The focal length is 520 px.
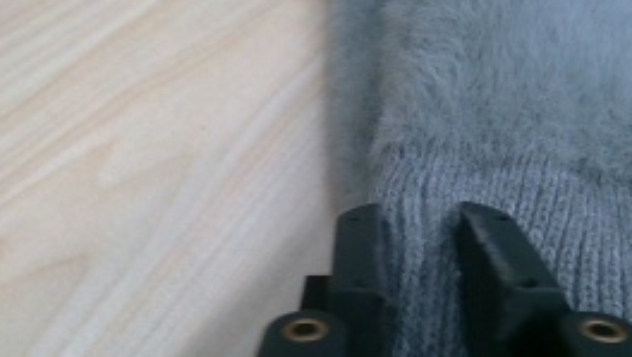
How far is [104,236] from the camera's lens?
155 mm

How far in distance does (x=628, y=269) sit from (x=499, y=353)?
0.041 metres

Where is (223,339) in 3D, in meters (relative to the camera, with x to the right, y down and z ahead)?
(-0.025, 0.043, 0.141)

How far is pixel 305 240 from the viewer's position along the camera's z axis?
15.6 centimetres

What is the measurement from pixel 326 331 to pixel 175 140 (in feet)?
0.384

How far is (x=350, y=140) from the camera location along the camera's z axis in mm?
172

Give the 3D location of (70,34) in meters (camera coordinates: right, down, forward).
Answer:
(-0.083, -0.049, 0.192)

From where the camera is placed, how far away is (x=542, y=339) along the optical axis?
72 mm

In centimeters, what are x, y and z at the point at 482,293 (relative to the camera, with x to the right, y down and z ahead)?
(2.8, 1.9, 8.3)

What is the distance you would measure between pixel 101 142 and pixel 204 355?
7.5cm

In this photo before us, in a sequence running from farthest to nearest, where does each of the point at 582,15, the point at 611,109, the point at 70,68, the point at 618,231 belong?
the point at 70,68 → the point at 582,15 → the point at 611,109 → the point at 618,231

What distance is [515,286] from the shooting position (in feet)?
0.238

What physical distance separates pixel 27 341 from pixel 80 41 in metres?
0.103

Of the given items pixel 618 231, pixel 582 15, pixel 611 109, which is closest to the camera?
pixel 618 231

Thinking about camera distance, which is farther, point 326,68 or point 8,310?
point 326,68

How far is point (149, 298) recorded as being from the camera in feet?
0.478

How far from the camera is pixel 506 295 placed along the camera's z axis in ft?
0.238

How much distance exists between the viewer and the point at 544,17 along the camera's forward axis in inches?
5.64

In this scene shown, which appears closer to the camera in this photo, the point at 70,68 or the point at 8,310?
the point at 8,310

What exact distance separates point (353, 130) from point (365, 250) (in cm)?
8.9

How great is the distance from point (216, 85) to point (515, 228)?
123mm

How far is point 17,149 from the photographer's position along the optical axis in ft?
0.550

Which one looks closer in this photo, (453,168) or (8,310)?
(453,168)
